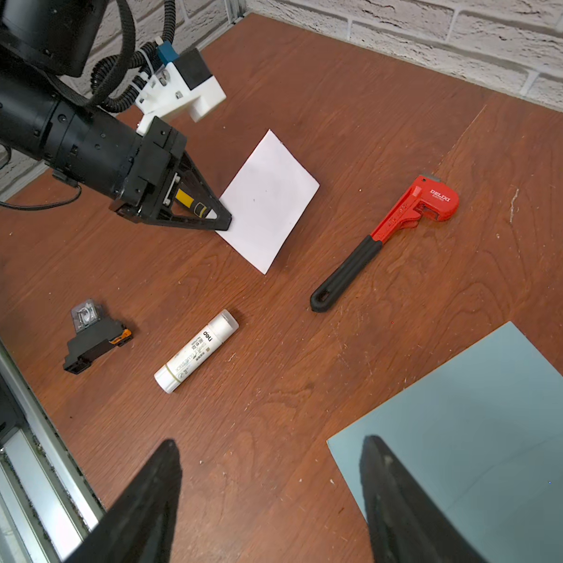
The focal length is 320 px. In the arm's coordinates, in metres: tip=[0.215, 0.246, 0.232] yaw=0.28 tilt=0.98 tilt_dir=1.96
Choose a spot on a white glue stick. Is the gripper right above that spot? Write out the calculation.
White glue stick: at (221, 327)
Spot straight below the gripper: (303, 459)
Offset right in the image ≈ -0.081 m
Offset up in the image ≈ 0.117 m
Image right, in the arm's axes = (cos(yaw), sin(yaw)) = (cos(0.28), sin(0.28)) = (0.961, 0.276)
Image up, in the arm's axes = (-sin(yaw), cos(yaw)) = (-0.276, 0.961)
Move = offset right × image right + offset up × image up = -0.081 × (0.961, 0.276) + 0.117 × (-0.276, 0.961) = (-0.110, 0.090) m
Goal = tip + move = (0.215, 0.246) + (-0.110, 0.090) = (0.105, 0.336) m
Distance to move = √((-0.110)² + 0.090²) = 0.142 m
Lined up (within 0.02 m)? 0.142 ≥ 0.02, so no
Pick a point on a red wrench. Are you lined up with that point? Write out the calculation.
Red wrench: at (427, 194)
Spot straight below the gripper: (303, 459)
Offset right in the image ≈ 0.167 m
Offset up in the image ≈ 0.264 m
Image right, in the arm's axes = (cos(yaw), sin(yaw)) = (cos(0.28), sin(0.28)) = (0.961, 0.276)
Image up, in the arm's axes = (-sin(yaw), cos(yaw)) = (-0.276, 0.961)
Move = offset right × image right + offset up × image up = 0.167 × (0.961, 0.276) + 0.264 × (-0.276, 0.961) = (0.088, 0.300) m
Goal = tip + move = (0.215, 0.246) + (0.088, 0.300) = (0.303, 0.546) m
Distance to move = √(0.088² + 0.300²) = 0.313 m
Lined up (within 0.02 m)? 0.313 ≥ 0.02, so no
